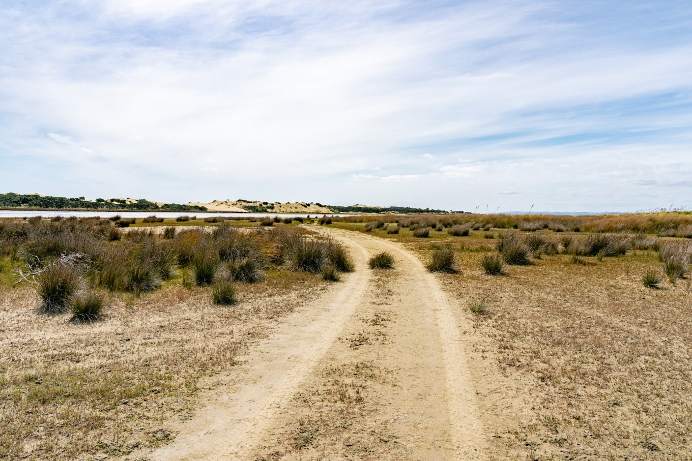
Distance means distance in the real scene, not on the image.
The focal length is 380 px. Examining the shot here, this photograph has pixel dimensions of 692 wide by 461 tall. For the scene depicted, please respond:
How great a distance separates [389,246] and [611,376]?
16797 millimetres

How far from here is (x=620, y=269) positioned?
48.3 ft

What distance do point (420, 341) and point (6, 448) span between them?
223 inches

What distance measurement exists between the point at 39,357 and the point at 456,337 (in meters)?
6.79

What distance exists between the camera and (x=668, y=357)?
20.3 feet

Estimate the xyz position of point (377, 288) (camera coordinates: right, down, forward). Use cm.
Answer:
(96, 177, 1153)

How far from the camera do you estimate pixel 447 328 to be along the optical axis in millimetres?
7820

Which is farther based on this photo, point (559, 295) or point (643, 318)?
point (559, 295)

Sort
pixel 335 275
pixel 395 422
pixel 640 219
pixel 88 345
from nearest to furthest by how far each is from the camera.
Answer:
pixel 395 422 < pixel 88 345 < pixel 335 275 < pixel 640 219

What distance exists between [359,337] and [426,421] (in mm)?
2916

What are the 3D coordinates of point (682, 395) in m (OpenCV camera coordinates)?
(4.35, 2.13, 4.94)

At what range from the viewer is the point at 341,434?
4.01 m

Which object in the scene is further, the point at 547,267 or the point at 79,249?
the point at 547,267

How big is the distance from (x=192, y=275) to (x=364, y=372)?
316 inches

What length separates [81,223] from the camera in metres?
20.9

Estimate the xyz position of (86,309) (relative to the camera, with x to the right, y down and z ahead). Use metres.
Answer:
(-5.10, 1.56, 7.50)

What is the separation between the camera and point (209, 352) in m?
6.18

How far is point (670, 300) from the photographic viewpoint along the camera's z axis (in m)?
10.1

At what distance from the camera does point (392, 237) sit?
92.0 ft

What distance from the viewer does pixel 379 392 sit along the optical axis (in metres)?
4.97

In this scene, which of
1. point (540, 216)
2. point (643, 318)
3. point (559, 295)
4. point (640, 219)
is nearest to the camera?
point (643, 318)

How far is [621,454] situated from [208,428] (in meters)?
4.19

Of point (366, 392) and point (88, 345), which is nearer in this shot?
point (366, 392)
